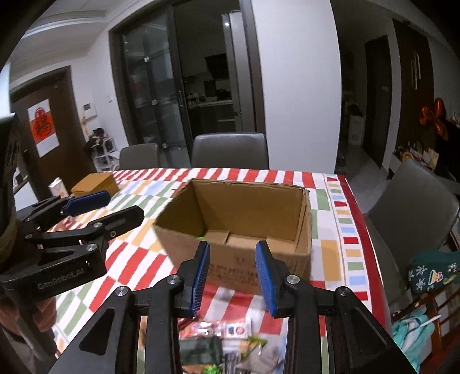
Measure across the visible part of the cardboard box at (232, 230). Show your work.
Actual size ~ 19.6 cm
Edges: (229, 288), (235, 182)
Size in pixels = sqrt((235 - 229)**2 + (288 - 182)**2) = 106 px
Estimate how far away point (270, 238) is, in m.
0.385
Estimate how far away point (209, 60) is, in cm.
269.7
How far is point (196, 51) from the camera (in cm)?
257.4
